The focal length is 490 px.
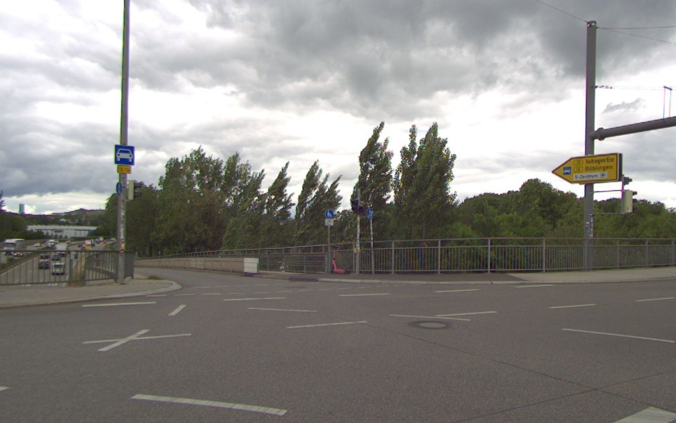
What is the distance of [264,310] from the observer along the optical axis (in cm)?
974

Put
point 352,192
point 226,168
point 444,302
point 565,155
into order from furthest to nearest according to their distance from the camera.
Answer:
point 226,168 > point 352,192 > point 565,155 > point 444,302

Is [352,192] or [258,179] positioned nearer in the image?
[352,192]

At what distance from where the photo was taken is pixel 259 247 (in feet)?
117

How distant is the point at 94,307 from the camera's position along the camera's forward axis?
33.1 ft

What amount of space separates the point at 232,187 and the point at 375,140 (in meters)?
54.0

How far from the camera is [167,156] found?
77.8 m

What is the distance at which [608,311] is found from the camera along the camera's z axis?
973 centimetres

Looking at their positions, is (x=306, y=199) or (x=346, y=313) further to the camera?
(x=306, y=199)

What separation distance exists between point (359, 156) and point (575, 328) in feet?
58.8

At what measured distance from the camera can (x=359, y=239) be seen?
69.2 feet

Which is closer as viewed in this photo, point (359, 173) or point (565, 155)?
point (565, 155)

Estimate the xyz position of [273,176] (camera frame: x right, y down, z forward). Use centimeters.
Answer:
(-470, -242, 3583)

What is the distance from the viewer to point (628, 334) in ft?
24.4

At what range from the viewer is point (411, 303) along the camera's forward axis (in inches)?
422

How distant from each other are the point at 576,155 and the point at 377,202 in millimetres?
9343

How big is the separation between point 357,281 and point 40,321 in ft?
33.1

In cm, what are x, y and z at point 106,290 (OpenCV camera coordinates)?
(-585, 192, 1226)

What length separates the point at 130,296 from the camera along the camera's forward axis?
1173 cm

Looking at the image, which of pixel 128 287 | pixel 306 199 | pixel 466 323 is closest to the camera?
pixel 466 323

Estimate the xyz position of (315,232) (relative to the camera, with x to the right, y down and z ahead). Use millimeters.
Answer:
(-1402, 1266, 29956)

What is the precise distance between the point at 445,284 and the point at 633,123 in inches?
430

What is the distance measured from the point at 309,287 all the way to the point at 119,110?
414 inches
